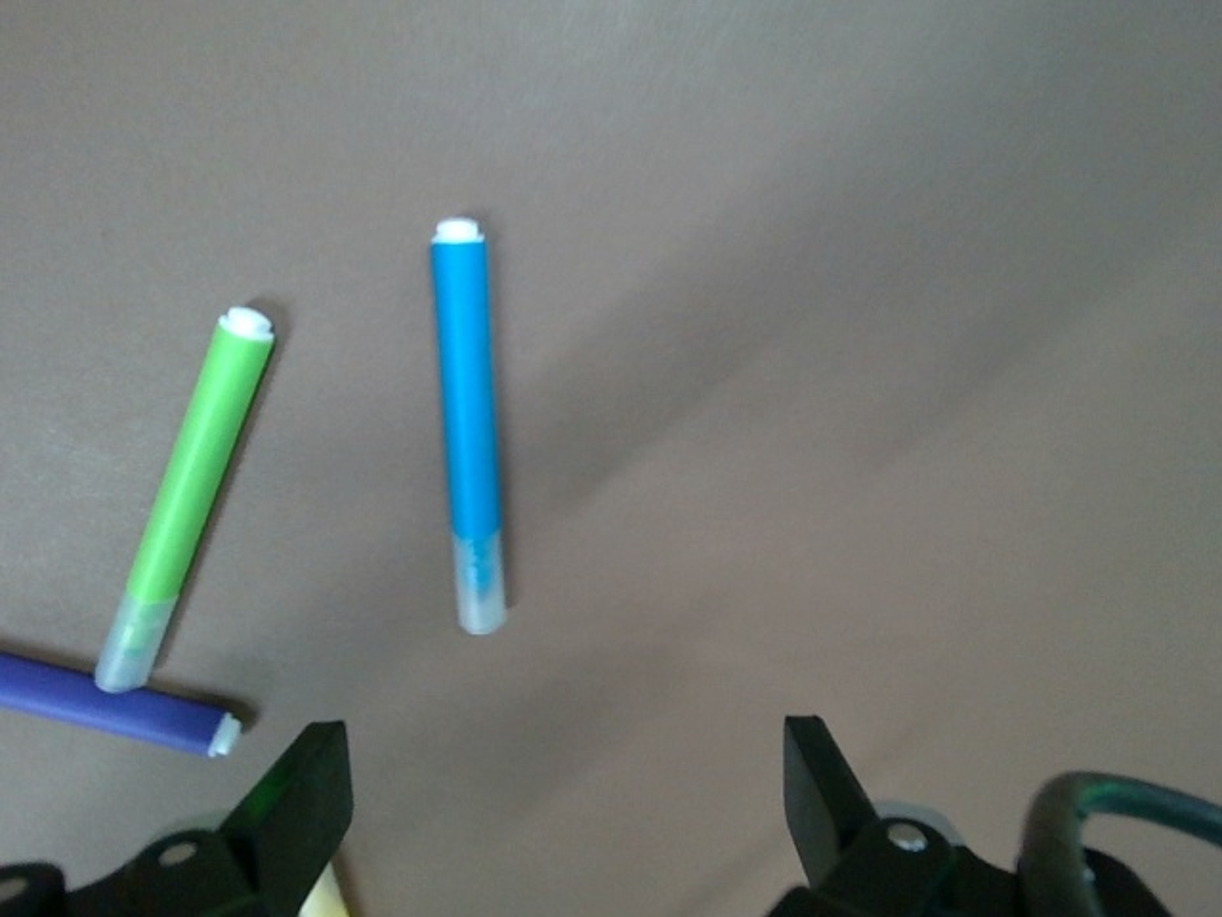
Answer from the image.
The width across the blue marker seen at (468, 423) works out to 1.6 centimeters.
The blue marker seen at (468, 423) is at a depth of 22.8 centimeters.
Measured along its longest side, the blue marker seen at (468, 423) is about 13.8 centimeters.
